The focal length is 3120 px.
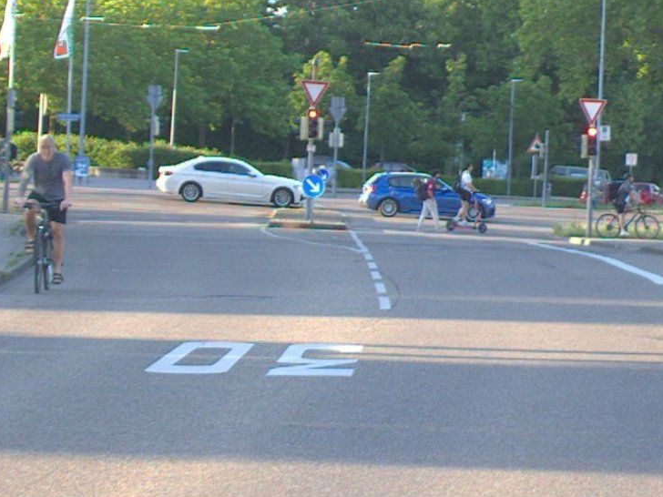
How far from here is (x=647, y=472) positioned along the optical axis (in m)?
16.2

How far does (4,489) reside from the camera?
1493 centimetres

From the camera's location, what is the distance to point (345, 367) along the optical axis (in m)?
24.1

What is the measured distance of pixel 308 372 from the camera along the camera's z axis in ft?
76.4

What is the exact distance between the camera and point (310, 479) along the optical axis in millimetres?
15626

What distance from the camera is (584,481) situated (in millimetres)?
15803

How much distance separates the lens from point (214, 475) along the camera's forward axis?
51.5 ft

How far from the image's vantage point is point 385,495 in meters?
14.8
